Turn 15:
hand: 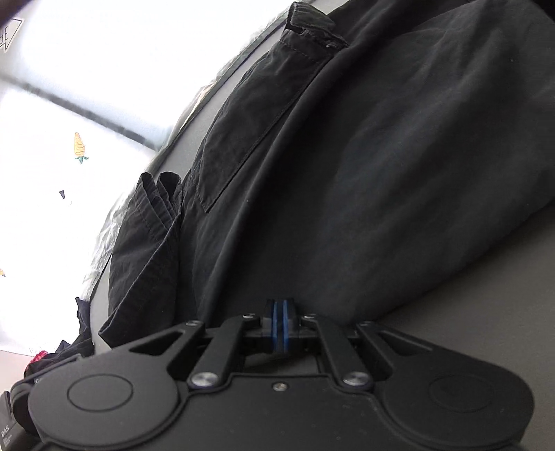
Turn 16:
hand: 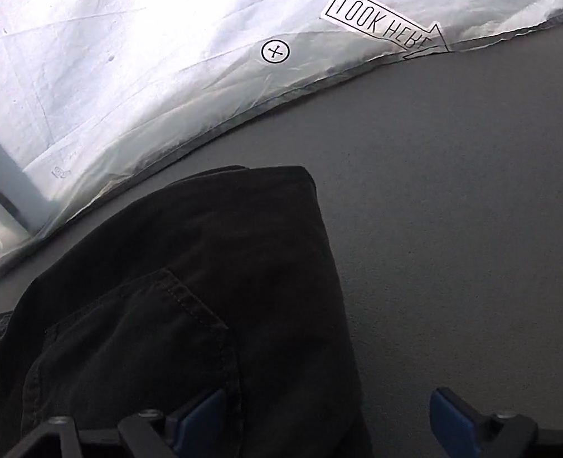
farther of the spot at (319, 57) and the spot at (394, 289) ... spot at (319, 57)
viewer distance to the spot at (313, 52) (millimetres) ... 426
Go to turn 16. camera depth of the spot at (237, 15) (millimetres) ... 384
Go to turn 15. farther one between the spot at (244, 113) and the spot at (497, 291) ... spot at (244, 113)
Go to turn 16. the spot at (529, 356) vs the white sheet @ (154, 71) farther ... white sheet @ (154, 71)
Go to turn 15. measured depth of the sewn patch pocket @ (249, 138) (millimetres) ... 190
